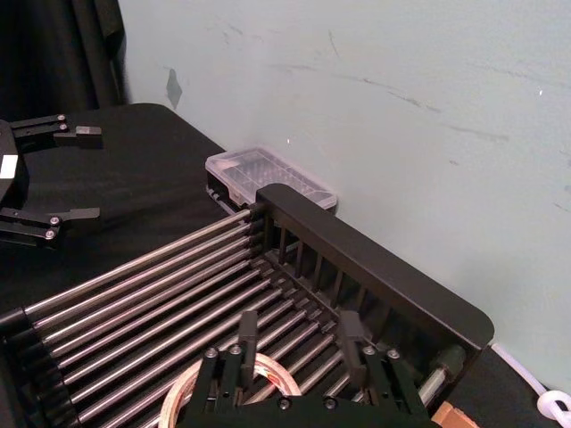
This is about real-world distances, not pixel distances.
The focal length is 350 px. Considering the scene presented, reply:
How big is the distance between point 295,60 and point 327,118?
7.6 centimetres

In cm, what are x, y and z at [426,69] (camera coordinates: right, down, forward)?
(11.0, -11.8, 27.5)

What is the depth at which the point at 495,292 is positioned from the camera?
0.30 m

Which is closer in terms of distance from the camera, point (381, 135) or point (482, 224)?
point (482, 224)

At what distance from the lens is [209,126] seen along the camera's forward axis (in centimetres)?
61.5

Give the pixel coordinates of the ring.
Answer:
(268, 367)

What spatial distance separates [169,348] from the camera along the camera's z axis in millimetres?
277

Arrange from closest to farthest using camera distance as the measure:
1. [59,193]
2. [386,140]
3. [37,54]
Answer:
1. [386,140]
2. [59,193]
3. [37,54]

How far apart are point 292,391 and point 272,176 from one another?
0.26 meters

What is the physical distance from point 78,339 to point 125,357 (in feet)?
0.12

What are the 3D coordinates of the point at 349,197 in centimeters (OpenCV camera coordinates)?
(6.9, -2.5, 39.6)

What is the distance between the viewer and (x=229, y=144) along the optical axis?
0.58 meters

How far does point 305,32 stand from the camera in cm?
36.2

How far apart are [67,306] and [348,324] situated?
0.636 feet

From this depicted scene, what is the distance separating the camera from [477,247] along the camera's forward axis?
0.29 m

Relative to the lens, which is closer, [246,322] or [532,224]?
[246,322]

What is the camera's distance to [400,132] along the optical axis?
31.5cm

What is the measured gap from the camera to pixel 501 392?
0.28 metres
